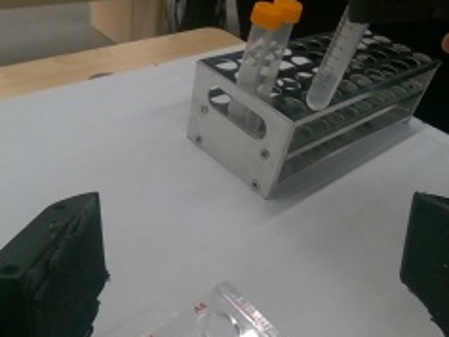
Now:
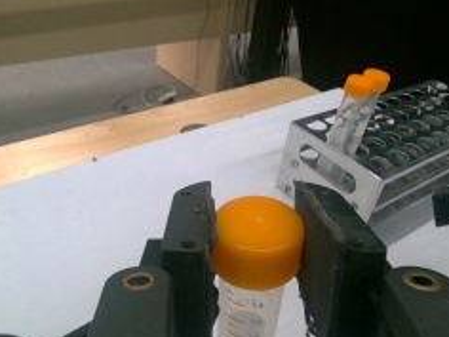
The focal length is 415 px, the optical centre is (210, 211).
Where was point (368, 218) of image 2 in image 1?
[280, 166]
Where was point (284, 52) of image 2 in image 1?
[222, 13]
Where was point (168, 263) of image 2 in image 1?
on the gripper
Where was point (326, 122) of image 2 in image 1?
[237, 62]
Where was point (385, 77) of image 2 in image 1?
[297, 6]
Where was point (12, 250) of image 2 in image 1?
out of view
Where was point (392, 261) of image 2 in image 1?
[308, 214]
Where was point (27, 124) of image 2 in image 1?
out of view
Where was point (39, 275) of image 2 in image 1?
out of view
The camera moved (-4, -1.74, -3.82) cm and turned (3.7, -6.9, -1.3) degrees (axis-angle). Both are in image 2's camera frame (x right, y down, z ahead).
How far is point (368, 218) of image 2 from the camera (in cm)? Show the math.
Match in image 1: (280, 166)
Lens distortion: small
With the camera's turn undone = (280, 166) rotated by (-3.7, 6.9, 1.3) degrees = (333, 194)
Shift in x = 333 - 368 = -35 px
Pixels from centre = 333 - 210 = 123 px
Depth = (focal length · move right - pixels from centre · move ahead) / shift = (415 · (-4) - 123 · (-3.82)) / (-35) = (-1660 - (-469.86)) / (-35) = -1190.14 / (-35) = 34.0 cm
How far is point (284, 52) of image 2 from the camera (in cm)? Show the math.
Match in image 1: (222, 13)
Lens distortion: small
With the camera's turn undone = (222, 13) rotated by (-3.7, 6.9, 1.3) degrees = (276, 44)
Shift in x = 276 - 284 = -8 px, too small to triangulate
Depth by eye ≈ 155.2 cm
